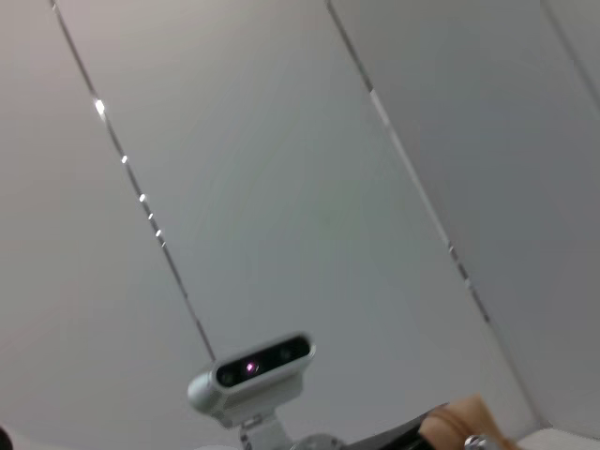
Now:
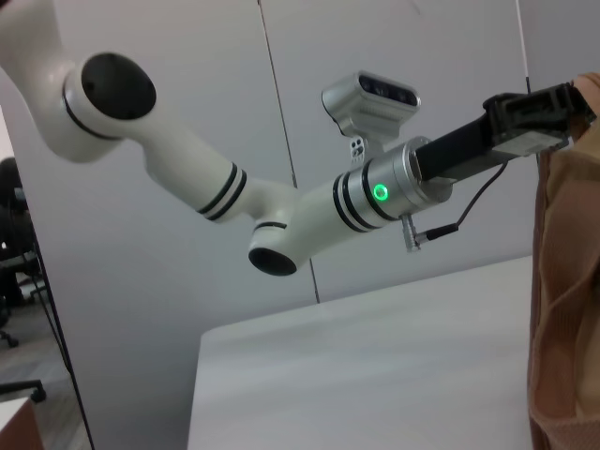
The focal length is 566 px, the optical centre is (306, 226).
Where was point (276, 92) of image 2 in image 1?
[197, 336]
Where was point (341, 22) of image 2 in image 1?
[250, 249]
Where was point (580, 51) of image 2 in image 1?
[491, 227]
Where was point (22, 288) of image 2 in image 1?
out of view
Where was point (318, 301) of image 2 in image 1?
out of view
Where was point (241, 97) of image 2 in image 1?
[161, 352]
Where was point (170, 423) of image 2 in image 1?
out of view
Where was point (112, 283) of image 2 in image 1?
out of view
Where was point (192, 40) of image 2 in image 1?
[99, 308]
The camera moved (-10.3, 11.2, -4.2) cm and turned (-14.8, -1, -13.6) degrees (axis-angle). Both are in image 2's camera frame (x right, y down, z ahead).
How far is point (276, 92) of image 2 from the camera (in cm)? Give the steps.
In image 1: (197, 336)
Lens distortion: small
Corrected for the turn = (197, 336) rotated by (14.8, 1, 13.6) degrees = (203, 163)
Parallax in x = 203 - 276 = -73 px
Pixels from centre = 203 - 306 = -103 px
Depth = (focal length * move right - pixels from centre * move ahead) / parallax = (566 * (-10.3) - (-103) * (-4.2)) / (-73) = (-5829.8 - 432.6) / (-73) = -6262.4 / (-73) = 85.8 cm
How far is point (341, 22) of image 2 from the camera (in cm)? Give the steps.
In image 1: (250, 249)
Lens distortion: small
Corrected for the turn = (250, 249) rotated by (14.8, 1, 13.6) degrees = (272, 89)
Parallax in x = 272 - 341 = -69 px
Pixels from centre = 272 - 306 = -34 px
Depth = (focal length * move right - pixels from centre * move ahead) / parallax = (566 * (-10.3) - (-34) * (-4.2)) / (-69) = (-5829.8 - 142.8) / (-69) = -5972.6 / (-69) = 86.6 cm
